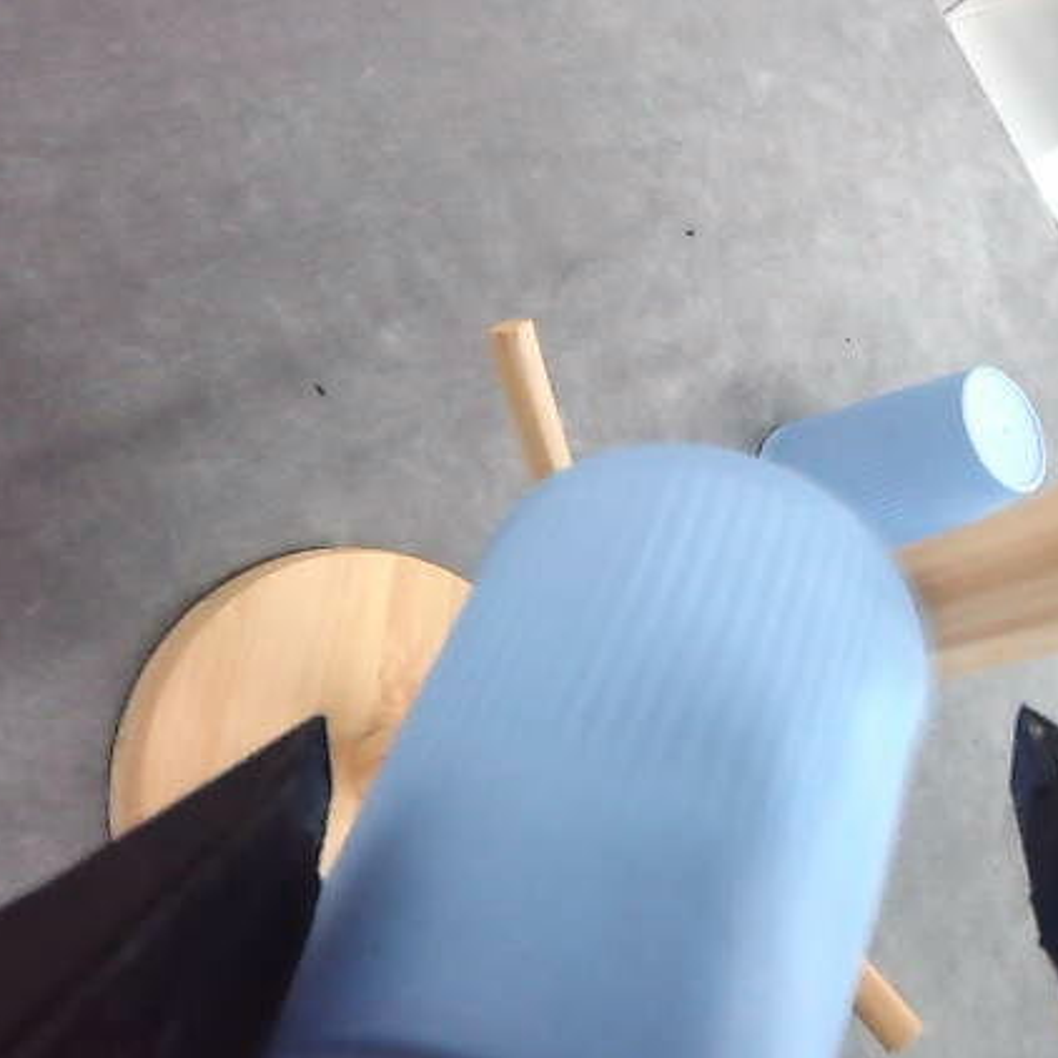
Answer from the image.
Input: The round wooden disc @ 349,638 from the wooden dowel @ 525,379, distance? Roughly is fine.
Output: 0.16 m.
